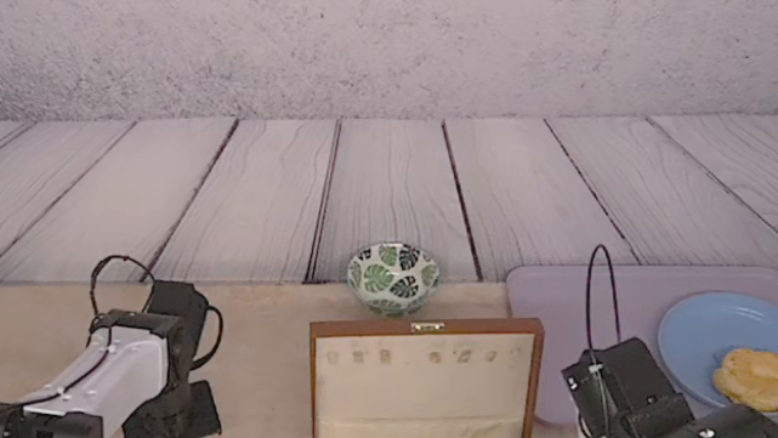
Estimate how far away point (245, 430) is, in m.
1.092
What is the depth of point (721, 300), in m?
1.189
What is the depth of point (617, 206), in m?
1.177
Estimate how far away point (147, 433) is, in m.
0.972
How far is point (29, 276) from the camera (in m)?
1.264
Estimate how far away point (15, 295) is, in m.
1.249
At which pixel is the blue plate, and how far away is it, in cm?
(693, 341), 113.1 cm
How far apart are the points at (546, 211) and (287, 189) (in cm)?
33.3
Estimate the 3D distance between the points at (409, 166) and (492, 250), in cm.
18.0
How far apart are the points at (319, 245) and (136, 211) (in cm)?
24.3
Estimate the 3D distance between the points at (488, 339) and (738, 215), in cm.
49.2
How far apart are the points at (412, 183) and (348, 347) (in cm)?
31.8
